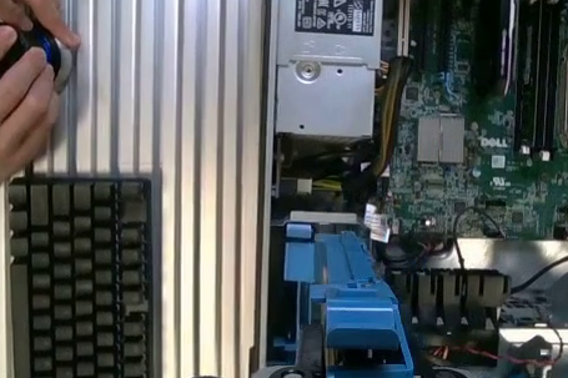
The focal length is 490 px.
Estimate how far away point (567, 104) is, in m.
0.474
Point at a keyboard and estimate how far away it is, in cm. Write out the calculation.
Pixel: (79, 297)
Edge pixels: (21, 321), (151, 318)
Apparent size = √((151 - 21)² + (321 - 318)²) = 130 px
Physical size ≈ 11.4 cm
Distance = focal length · physical size / apparent size = 490 · 11.4 / 130 = 43.0 cm
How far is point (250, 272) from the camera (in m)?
0.489
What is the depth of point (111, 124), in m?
0.476
